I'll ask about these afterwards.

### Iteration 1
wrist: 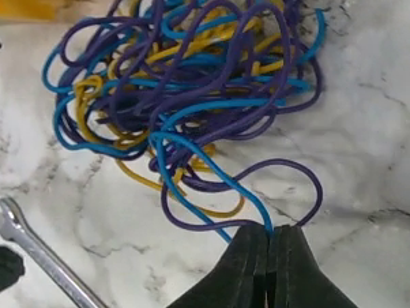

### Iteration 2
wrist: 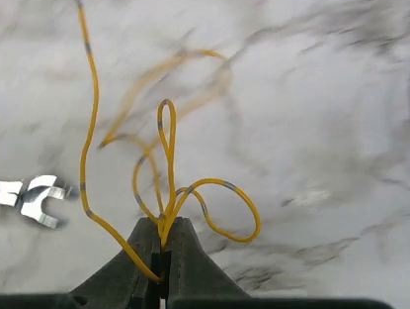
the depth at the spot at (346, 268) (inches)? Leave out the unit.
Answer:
8.9
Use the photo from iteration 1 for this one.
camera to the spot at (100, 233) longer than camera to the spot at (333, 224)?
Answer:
yes
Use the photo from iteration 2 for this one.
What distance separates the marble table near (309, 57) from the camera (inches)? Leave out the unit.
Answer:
8.3
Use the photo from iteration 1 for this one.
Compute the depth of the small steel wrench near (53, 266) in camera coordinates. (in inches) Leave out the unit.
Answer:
12.1
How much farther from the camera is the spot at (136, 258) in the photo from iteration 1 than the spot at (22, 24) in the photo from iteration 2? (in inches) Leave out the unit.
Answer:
2.6
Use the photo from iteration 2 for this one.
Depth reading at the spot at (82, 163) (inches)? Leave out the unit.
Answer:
8.0
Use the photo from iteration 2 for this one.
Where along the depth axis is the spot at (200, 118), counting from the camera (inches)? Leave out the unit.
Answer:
8.2
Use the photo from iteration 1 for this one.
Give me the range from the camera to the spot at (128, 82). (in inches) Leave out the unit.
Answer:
7.0
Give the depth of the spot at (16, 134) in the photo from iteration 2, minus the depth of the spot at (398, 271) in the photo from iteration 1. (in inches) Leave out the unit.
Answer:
1.4
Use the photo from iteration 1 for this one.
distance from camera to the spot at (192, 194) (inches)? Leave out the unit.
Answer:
8.8
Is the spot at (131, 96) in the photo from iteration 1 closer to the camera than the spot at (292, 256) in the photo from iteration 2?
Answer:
yes
